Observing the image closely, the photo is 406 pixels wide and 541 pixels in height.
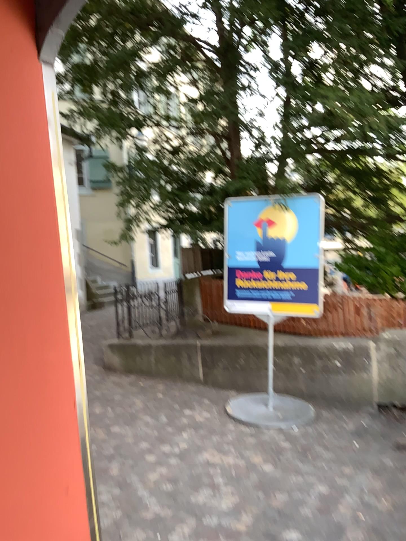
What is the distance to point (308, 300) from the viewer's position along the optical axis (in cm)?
470

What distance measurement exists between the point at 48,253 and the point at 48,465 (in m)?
0.42

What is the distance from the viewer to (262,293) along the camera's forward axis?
482 cm

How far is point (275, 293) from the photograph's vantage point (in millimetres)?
4762

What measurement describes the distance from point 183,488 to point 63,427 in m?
2.60

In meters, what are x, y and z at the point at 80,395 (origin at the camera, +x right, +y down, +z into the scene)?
(-0.26, 0.27, 0.96)

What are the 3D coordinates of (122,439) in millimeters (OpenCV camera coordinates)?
(-743, 1564, 4156)

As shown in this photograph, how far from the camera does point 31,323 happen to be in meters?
0.88

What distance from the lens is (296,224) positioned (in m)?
4.68

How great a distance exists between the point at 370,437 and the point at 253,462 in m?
1.22

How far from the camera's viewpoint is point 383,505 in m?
2.89

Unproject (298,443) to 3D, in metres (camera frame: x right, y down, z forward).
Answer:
(0.84, 1.56, 4.03)

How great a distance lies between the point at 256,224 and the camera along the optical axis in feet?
15.8

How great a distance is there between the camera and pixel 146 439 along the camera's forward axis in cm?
414

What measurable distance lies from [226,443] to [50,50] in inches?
147

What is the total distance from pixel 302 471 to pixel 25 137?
10.9 feet

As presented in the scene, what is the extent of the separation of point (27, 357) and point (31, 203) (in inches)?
11.8

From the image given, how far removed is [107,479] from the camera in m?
3.39
